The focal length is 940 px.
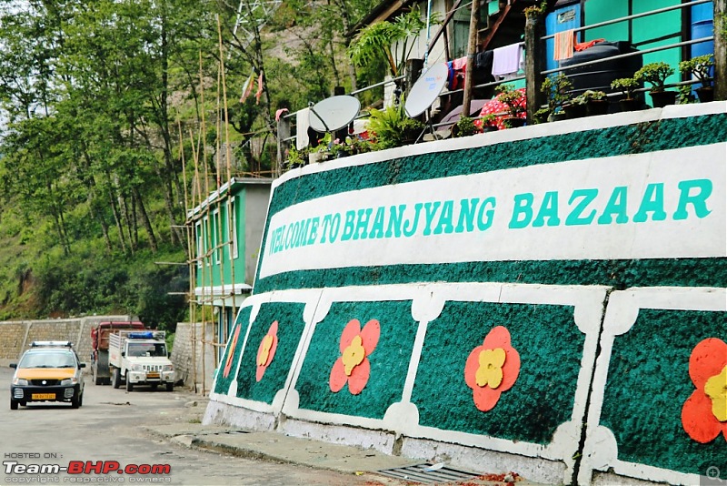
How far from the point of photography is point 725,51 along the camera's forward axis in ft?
30.9

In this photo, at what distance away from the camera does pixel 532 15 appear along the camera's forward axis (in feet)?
37.2

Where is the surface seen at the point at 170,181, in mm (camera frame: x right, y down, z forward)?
(-10652, -3384, 52062)

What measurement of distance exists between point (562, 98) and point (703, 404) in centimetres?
424

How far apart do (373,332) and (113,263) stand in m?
45.9

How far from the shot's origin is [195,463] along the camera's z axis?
11.5 meters

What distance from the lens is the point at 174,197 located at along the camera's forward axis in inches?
2329

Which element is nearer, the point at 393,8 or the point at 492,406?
the point at 492,406

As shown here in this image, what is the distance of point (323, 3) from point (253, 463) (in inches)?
2084

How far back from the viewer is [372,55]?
23312mm

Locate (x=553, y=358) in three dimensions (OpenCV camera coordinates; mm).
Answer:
(1894, 1144, 9391)

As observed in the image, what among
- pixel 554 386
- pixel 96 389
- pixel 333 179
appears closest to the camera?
pixel 554 386

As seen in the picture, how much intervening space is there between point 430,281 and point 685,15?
6.62 m

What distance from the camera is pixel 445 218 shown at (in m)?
11.4

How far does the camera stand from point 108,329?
40688mm

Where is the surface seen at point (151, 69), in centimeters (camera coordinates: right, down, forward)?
(-1126, -919, 5009)

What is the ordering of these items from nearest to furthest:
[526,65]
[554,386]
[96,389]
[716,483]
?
[716,483], [554,386], [526,65], [96,389]

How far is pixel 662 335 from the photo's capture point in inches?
335

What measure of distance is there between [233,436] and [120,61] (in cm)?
4046

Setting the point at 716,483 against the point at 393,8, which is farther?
the point at 393,8

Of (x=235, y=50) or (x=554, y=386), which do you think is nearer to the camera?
(x=554, y=386)

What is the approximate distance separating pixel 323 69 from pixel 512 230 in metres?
34.7

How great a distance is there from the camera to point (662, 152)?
900 cm
